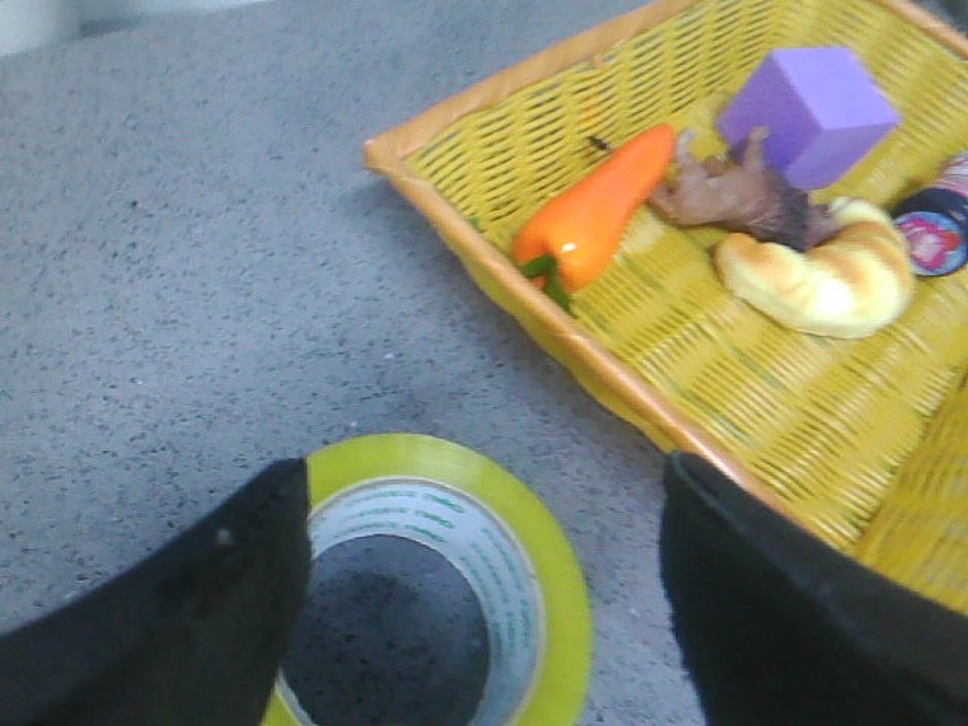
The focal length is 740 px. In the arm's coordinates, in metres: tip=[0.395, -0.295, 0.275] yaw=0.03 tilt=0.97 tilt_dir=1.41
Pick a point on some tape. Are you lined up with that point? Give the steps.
Tape: pixel (425, 490)
Going straight down, the gripper lands at: (329, 692)
Gap right in the image ≈ 0.018 m
Gap up in the image ≈ 0.055 m
Image right, in the arm's axes = (cos(yaw), sin(yaw)) = (cos(0.03), sin(0.03)) = (1.000, 0.030)
Image up, in the arm's axes = (-sin(yaw), cos(yaw)) = (-0.030, 1.000)
Move = gap right · image right + gap up · image up = 0.018 · (1.000, 0.030) + 0.055 · (-0.030, 1.000) = (0.016, 0.056) m
Target = tip + move = (0.395, -0.295) + (0.016, 0.056) = (0.411, -0.239) m
Distance to move = √(0.016² + 0.056²) = 0.058 m
Lined up (within 0.02 m)? 0.058 ≥ 0.02, so no
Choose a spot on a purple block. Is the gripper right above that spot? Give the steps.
Purple block: pixel (819, 99)
Going straight down, the gripper lands at: (329, 692)
Gap right in the image ≈ 0.213 m
Gap up in the image ≈ 0.293 m
Image right, in the arm's axes = (cos(yaw), sin(yaw)) = (cos(0.03), sin(0.03)) = (1.000, 0.030)
Image up, in the arm's axes = (-sin(yaw), cos(yaw)) = (-0.030, 1.000)
Move = gap right · image right + gap up · image up = 0.213 · (1.000, 0.030) + 0.293 · (-0.030, 1.000) = (0.204, 0.299) m
Target = tip + move = (0.395, -0.295) + (0.204, 0.299) = (0.599, 0.004) m
Distance to move = √(0.204² + 0.299²) = 0.362 m
Lined up (within 0.02 m)? 0.362 ≥ 0.02, so no
